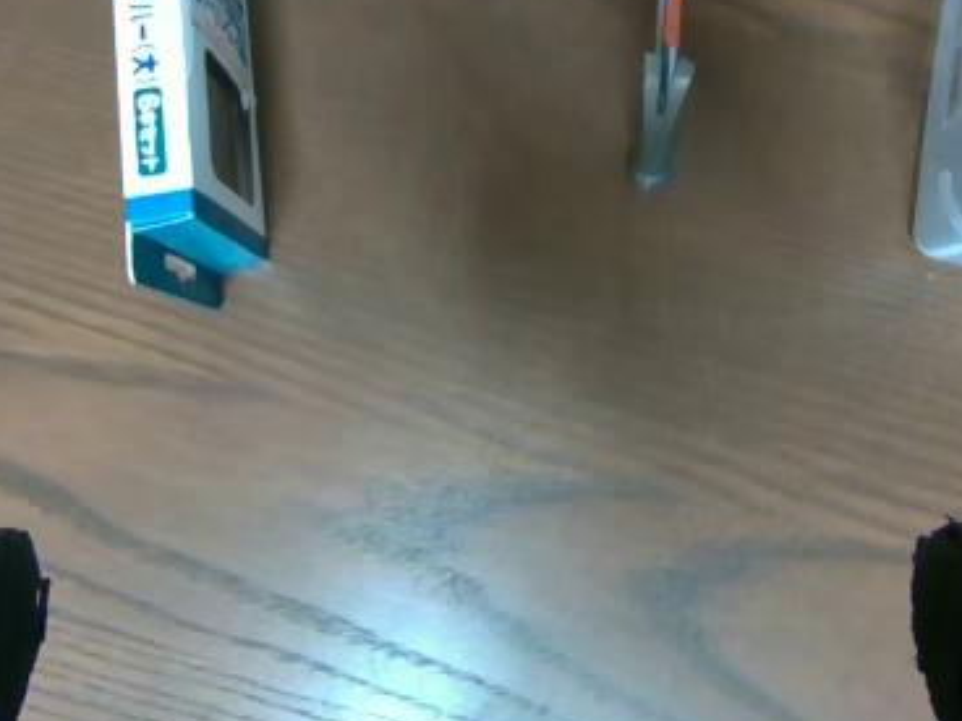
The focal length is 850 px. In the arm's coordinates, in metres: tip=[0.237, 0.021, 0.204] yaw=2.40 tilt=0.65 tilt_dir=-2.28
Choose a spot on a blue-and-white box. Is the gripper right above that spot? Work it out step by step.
Blue-and-white box: pixel (194, 212)
Where the gripper would land: (507, 474)
Gap right in the picture ≈ -0.091 m
Gap up in the picture ≈ 0.078 m
Picture right, in the arm's axes = (cos(yaw), sin(yaw)) = (cos(2.40), sin(2.40)) = (-0.737, 0.675)
Picture up, in the arm's axes = (-sin(yaw), cos(yaw)) = (-0.675, -0.737)
Move = gap right × picture right + gap up × picture up = -0.091 × (-0.737, 0.675) + 0.078 × (-0.675, -0.737) = (0.014, -0.119) m
Goal = tip + move = (0.237, 0.021) + (0.014, -0.119) = (0.251, -0.098) m
Length of the move = √(0.014² + (-0.119)²) = 0.120 m
Lined up (within 0.02 m)? 0.120 ≥ 0.02, so no
